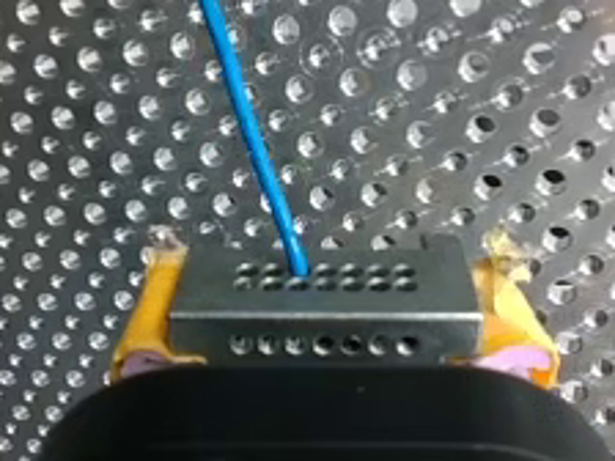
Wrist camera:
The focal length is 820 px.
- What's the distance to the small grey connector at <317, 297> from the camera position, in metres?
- around 0.112 m
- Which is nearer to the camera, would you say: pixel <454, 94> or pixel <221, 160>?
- pixel <454, 94>
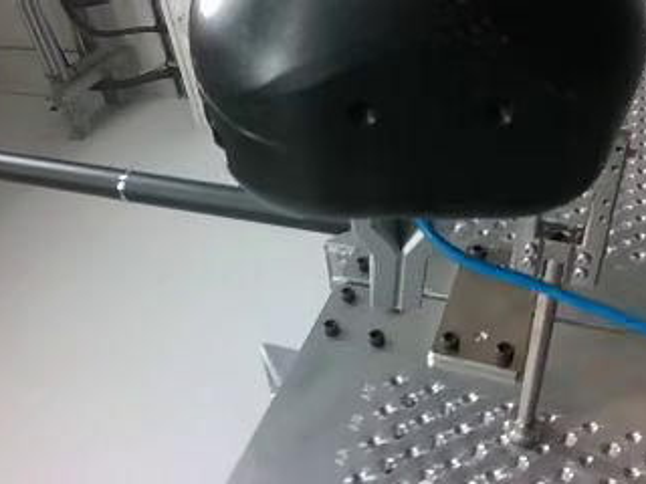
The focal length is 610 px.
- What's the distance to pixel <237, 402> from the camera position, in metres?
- around 1.214 m
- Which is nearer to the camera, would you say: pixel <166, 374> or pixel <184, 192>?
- pixel <184, 192>
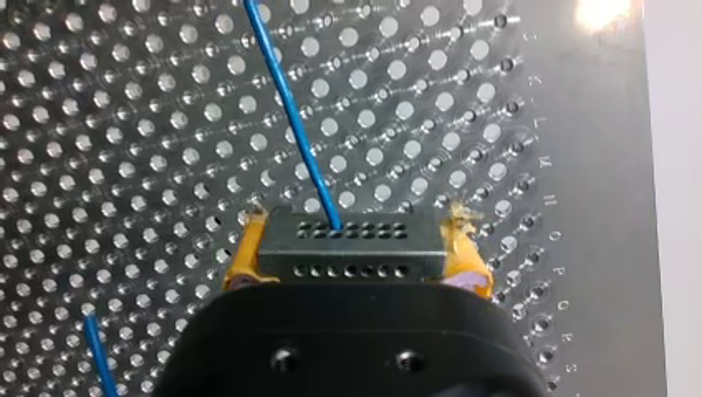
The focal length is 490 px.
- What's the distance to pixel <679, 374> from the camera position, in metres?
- around 0.276 m
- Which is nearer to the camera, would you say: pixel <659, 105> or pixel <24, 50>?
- pixel <659, 105>
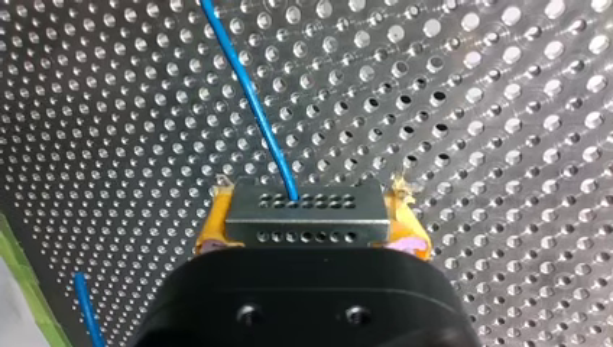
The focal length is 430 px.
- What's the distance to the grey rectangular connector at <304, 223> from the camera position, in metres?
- around 0.109 m
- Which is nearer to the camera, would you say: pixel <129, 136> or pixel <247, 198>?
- pixel <247, 198>
